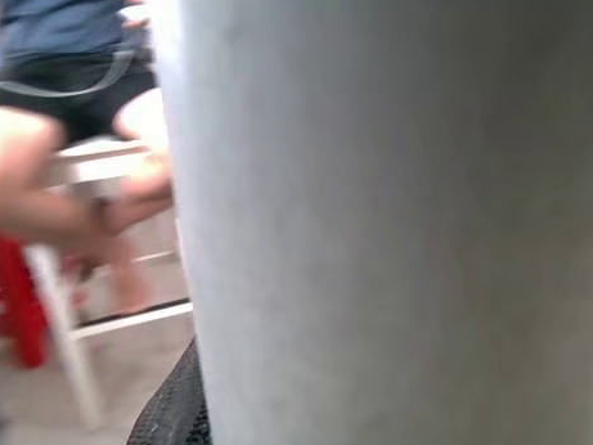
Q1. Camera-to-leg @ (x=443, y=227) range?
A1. 4.5 cm

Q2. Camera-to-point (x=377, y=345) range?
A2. 5.1 cm

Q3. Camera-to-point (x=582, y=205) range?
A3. 4.4 cm

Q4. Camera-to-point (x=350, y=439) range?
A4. 5.6 cm

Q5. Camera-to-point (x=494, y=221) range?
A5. 4.5 cm

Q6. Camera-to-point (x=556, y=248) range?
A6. 4.5 cm

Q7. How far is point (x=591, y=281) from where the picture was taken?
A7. 4.7 cm

